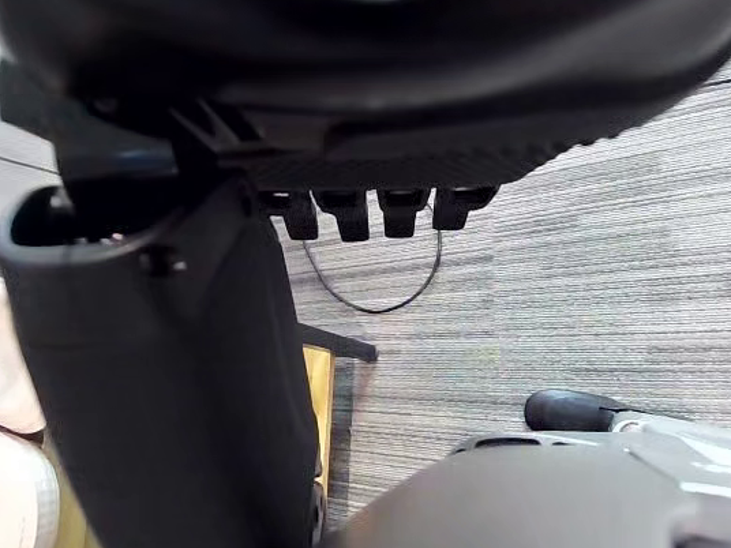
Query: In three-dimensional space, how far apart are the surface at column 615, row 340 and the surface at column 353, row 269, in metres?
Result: 0.410 m
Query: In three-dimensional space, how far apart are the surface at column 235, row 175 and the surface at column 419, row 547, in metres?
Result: 0.065 m
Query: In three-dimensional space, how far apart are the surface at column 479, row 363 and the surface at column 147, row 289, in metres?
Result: 0.594 m
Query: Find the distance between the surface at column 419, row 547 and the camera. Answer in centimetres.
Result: 6.5 cm
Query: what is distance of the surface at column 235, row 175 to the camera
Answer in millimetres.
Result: 56 mm
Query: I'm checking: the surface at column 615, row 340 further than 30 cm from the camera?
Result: yes
